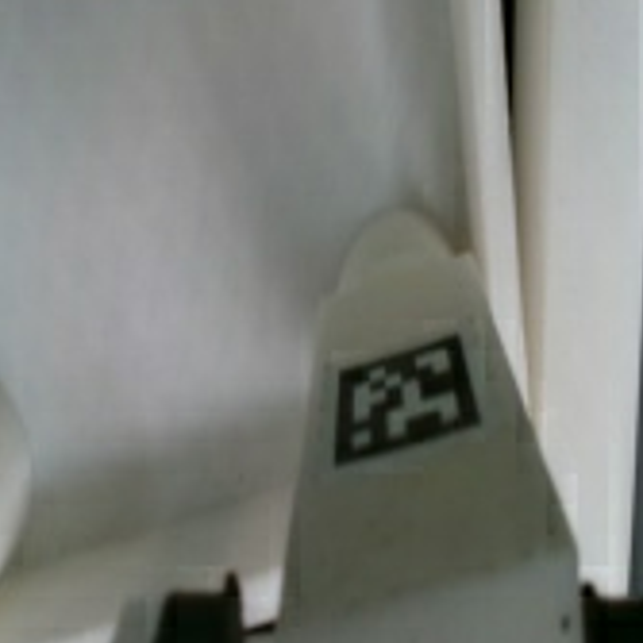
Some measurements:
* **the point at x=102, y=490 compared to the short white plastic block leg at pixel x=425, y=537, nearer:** the short white plastic block leg at pixel x=425, y=537
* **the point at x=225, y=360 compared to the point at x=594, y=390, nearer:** the point at x=594, y=390
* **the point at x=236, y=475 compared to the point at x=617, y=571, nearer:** the point at x=617, y=571
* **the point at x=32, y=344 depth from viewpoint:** 16 cm
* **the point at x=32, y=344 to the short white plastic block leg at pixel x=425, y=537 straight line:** 12 cm
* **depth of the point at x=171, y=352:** 15 cm
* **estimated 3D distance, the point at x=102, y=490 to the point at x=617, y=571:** 13 cm
